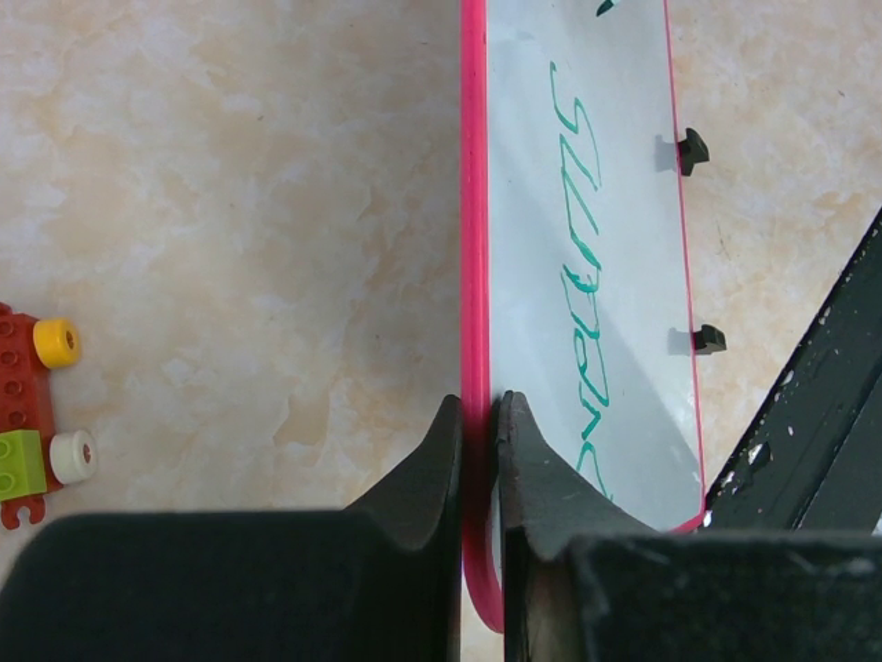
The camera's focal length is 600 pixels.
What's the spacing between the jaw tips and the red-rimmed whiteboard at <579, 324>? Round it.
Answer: 7 centimeters.
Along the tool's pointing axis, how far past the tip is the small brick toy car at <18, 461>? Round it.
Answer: 5 centimeters.
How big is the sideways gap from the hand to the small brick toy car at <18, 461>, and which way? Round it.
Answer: Left 23 centimeters.
